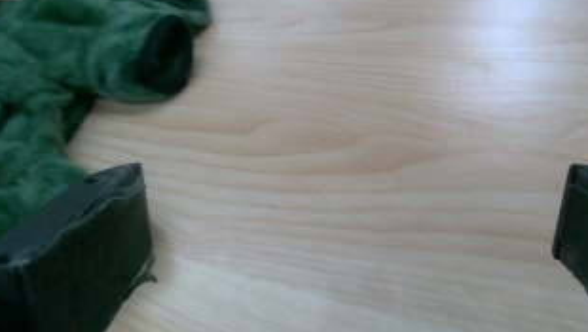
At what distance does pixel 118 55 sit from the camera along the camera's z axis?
0.240 m

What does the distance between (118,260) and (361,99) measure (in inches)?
6.68

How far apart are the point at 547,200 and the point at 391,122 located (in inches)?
3.11

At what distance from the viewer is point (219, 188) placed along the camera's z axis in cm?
20.3

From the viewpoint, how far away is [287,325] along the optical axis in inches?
6.09

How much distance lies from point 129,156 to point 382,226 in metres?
0.141

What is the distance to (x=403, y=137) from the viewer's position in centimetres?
20.1

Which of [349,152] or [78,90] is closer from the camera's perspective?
[349,152]

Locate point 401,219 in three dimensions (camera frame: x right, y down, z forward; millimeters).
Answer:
(46, 22, 173)

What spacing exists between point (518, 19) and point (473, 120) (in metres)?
0.093

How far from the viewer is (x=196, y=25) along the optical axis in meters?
0.291

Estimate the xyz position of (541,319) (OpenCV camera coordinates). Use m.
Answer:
(0.086, 0.053, 0.139)

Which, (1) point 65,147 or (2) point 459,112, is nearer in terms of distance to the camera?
(2) point 459,112

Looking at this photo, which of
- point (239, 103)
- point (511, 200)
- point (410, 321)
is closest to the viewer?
point (410, 321)

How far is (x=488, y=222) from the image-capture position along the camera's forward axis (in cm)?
16.4

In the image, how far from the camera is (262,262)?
17.3 centimetres

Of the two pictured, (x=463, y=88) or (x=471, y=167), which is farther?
(x=463, y=88)

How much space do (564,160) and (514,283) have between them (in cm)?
6.6

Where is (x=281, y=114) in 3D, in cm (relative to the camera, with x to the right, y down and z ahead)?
(-0.6, -2.8, 22.7)

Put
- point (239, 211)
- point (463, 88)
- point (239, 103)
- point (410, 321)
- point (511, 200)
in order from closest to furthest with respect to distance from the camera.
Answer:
point (410, 321) → point (511, 200) → point (239, 211) → point (463, 88) → point (239, 103)

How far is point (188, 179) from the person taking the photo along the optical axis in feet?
0.689

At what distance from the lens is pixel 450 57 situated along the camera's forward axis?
231mm

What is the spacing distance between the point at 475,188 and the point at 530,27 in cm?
12.6
